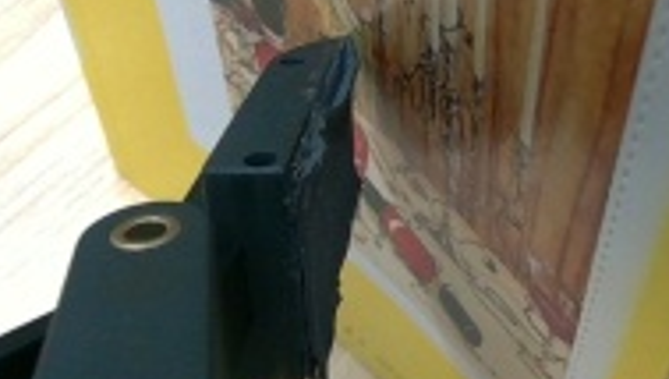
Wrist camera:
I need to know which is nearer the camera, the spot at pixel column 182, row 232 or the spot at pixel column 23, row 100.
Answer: The spot at pixel column 182, row 232
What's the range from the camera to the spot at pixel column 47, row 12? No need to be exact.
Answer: 26 centimeters
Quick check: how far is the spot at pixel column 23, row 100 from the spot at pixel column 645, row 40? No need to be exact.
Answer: 20 centimeters
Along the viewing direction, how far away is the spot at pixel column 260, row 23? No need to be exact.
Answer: 13 centimeters
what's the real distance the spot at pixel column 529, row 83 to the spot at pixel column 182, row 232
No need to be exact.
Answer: 4 centimeters
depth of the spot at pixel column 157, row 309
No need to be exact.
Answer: 6 centimeters
